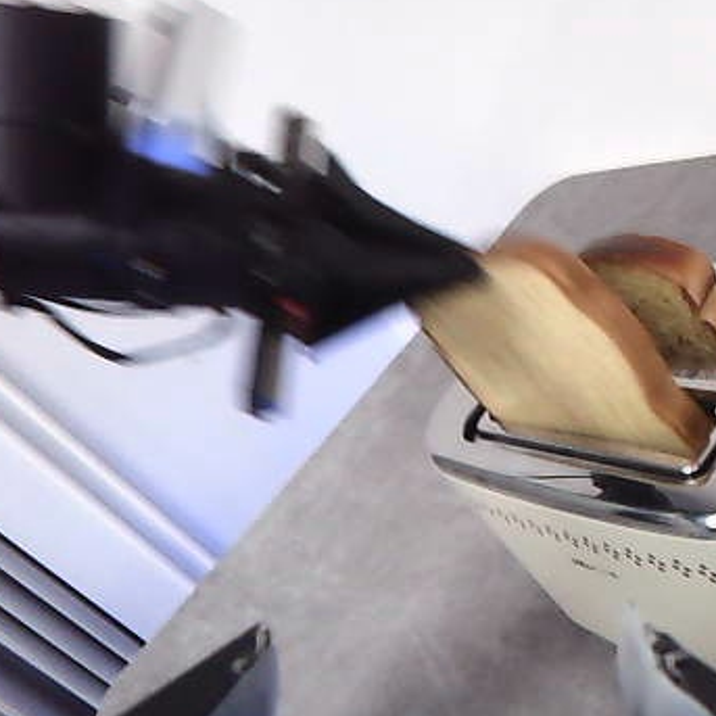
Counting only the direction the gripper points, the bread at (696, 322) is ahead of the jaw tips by 13 inches.
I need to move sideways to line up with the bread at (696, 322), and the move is 4 inches to the right.
